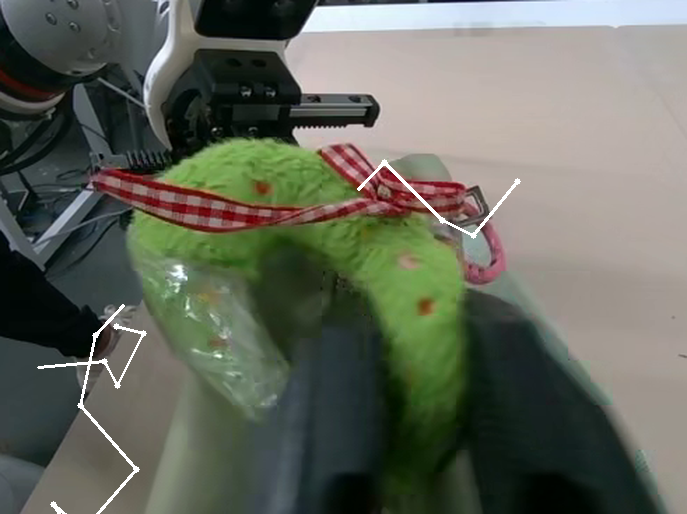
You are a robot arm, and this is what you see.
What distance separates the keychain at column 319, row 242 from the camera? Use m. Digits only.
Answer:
0.092
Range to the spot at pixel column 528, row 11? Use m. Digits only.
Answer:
0.668
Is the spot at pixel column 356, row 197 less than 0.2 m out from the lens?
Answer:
yes
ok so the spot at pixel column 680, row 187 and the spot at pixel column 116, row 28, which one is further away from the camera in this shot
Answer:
spot at pixel column 680, row 187
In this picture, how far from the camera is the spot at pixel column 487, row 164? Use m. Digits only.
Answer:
0.408
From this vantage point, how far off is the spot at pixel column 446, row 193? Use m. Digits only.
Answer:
0.101
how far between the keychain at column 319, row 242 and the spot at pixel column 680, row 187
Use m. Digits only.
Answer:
0.370
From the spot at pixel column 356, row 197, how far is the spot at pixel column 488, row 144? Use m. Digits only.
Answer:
0.361
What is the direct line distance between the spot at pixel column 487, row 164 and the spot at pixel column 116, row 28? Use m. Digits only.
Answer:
0.264
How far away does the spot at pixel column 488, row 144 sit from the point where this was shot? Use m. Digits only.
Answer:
0.430
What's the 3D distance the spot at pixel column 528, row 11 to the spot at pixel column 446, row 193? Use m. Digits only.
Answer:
0.673
